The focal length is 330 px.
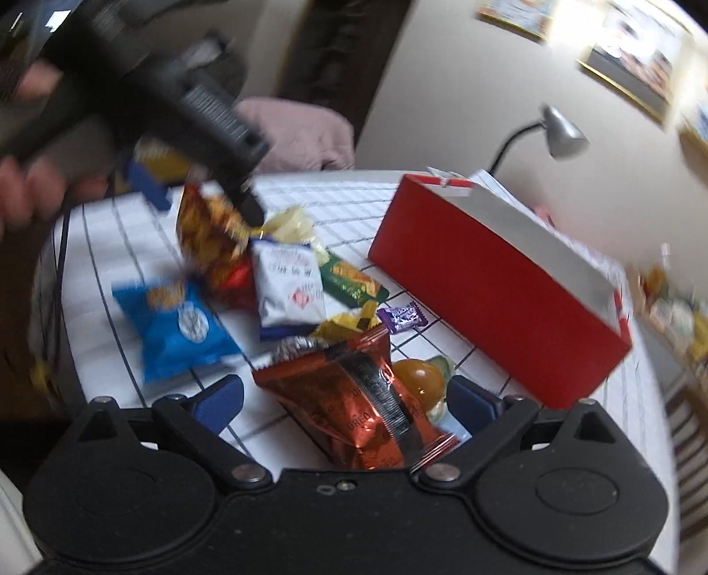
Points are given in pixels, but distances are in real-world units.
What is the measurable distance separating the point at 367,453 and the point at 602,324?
223 millimetres

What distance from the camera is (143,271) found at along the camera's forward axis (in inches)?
9.38

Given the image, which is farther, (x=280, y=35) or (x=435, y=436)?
(x=280, y=35)

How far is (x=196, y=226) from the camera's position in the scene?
0.210m

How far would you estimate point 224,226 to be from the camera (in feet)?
0.653

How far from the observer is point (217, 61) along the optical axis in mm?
1488

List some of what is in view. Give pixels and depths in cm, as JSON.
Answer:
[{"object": "blue bag", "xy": [177, 327], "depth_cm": 17.3}, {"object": "small purple sweet", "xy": [401, 316], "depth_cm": 29.7}, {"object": "shiny red-foil packet", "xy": [354, 407], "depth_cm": 15.4}, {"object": "white packet", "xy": [288, 288], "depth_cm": 22.6}]

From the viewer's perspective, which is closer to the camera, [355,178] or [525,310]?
[525,310]

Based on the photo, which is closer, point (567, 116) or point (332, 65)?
point (567, 116)

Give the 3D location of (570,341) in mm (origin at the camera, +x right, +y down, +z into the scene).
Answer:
(196, 36, 242)

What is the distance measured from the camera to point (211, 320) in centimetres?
18.7

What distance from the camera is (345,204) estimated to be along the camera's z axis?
0.488 m

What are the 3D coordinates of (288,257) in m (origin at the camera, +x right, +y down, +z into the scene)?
(-0.044, -0.032, 0.239)

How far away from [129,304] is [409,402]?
0.573 ft

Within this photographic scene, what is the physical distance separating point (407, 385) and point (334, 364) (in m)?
0.059

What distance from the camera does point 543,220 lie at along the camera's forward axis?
39.85 inches

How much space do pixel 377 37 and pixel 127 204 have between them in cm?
290.8

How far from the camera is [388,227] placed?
344 mm
